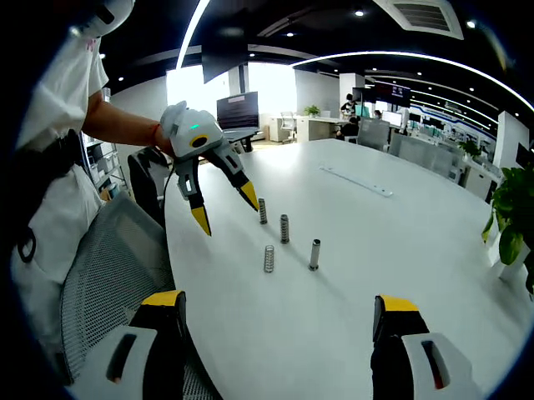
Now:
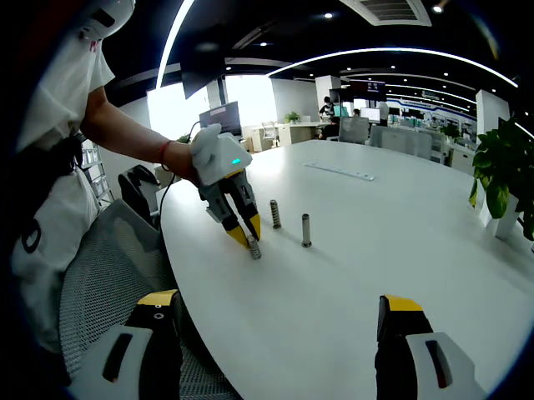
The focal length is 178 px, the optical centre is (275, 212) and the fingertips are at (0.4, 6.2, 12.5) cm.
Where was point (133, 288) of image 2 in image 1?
[136, 288]
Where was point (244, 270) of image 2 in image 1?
[247, 282]
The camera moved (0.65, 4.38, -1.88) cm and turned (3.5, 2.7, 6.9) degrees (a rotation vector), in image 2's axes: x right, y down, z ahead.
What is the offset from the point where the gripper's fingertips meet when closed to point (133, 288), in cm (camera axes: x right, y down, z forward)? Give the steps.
Same point in image 1: (136, 288)
Lens distortion: too large to triangulate
Depth by eye ≈ 18.2 cm
Right of the camera ≈ -21.0 cm
Down from the camera ≈ 11.3 cm
Offset = (right, down, depth) − fingertips = (-21.0, 11.3, 18.2) − (0.4, 6.2, 12.5) = (-21.4, 5.1, 5.7) cm
Would the fingertips close on that exact spot? no
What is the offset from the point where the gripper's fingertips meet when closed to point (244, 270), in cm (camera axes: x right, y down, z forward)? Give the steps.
Same point in image 1: (247, 282)
Lens distortion: too large to triangulate
Depth by eye ≈ 26.1 cm
Right of the camera ≈ -4.7 cm
Down from the camera ≈ 9.0 cm
Offset = (right, down, depth) − fingertips = (-4.7, 9.0, 26.1) − (0.4, 6.2, 12.5) = (-5.1, 2.8, 13.6) cm
Would the fingertips close on that exact spot? no
